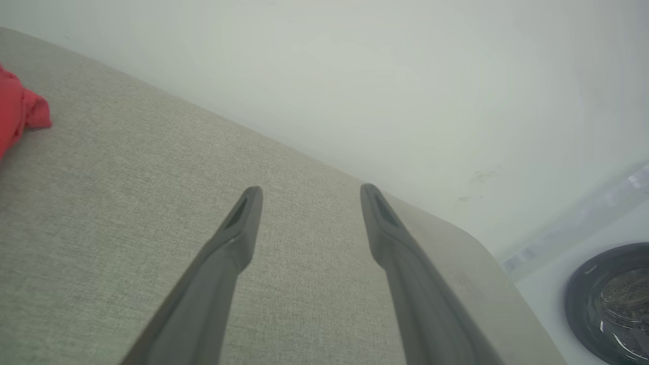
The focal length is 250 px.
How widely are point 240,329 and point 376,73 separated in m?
0.554

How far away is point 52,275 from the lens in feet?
0.476

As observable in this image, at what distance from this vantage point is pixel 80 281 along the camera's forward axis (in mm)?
151

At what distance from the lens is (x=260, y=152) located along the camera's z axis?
384 mm

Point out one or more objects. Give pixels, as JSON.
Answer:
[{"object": "garment", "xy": [20, 114]}, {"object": "round dark washing-machine door", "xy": [609, 303]}]

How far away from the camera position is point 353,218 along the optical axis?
371 millimetres

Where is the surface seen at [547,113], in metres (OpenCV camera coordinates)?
(0.636, -0.172, 0.669)

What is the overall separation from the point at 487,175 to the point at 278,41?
2.376 ft

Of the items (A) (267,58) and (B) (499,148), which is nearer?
(A) (267,58)

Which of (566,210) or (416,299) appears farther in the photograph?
(566,210)

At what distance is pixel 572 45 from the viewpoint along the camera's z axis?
569 millimetres

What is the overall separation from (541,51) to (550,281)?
104.7 cm

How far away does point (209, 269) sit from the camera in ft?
0.220

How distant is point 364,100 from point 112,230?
0.541 metres

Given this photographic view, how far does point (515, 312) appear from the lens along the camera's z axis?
443 millimetres

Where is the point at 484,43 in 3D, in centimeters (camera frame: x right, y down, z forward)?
(37.5, -30.3, 55.4)

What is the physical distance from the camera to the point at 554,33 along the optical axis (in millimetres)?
552
